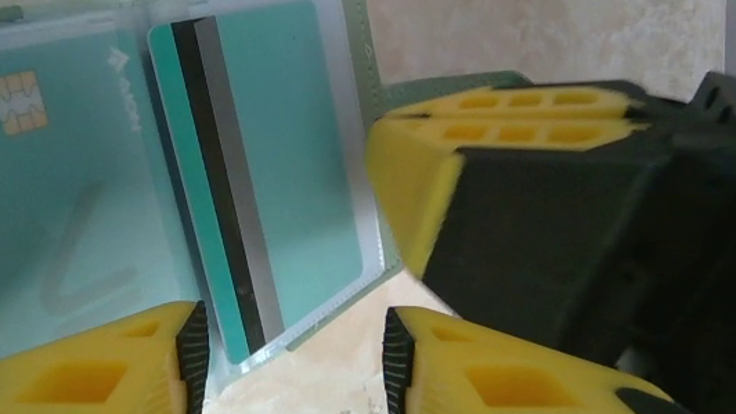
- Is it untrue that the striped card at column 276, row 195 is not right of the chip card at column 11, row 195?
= yes
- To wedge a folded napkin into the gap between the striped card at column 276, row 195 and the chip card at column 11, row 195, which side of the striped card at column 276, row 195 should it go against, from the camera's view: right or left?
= left
